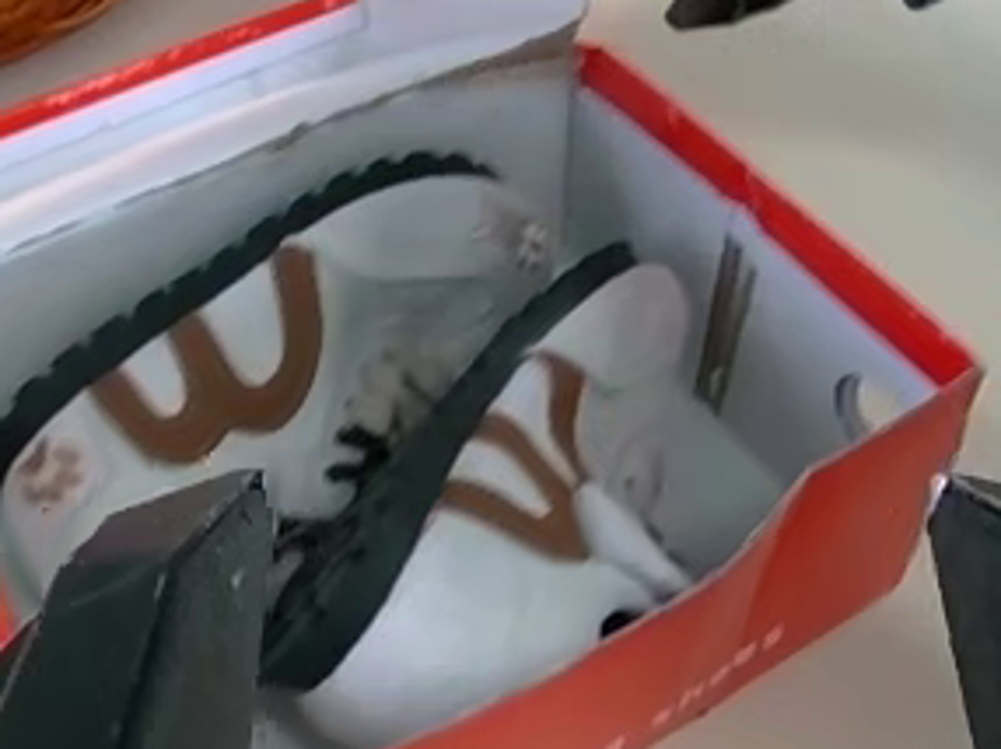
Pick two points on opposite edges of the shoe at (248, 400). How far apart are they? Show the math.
Real size: about 14.6 cm
Endpoints: (14, 551), (535, 216)
Apparent size = sqrt((535 - 14)^2 + (551 - 216)^2) = 619 px
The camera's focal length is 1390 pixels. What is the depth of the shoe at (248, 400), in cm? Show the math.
Distance = focal length * real size / apparent size = 1390 * 14.6 / 619 = 32.8 cm
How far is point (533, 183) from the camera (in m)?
0.36
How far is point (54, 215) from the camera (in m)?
0.31
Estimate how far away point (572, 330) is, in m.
0.31
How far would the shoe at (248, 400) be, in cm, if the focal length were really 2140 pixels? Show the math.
Distance = focal length * real size / apparent size = 2140 * 14.6 / 619 = 50.5 cm
